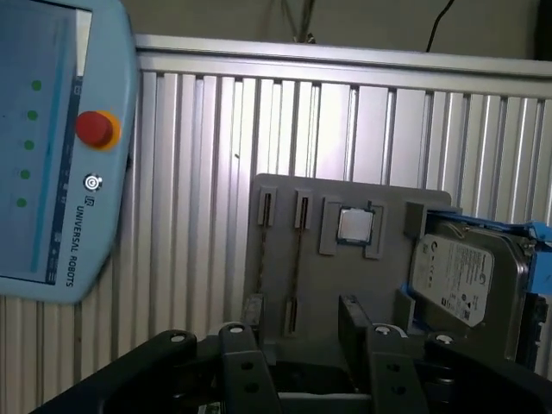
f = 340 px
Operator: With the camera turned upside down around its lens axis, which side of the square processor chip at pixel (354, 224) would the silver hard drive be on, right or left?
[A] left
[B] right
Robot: A
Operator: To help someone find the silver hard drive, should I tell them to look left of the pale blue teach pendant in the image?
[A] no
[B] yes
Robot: A
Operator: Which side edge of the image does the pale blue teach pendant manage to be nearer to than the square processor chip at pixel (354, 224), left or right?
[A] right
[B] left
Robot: B
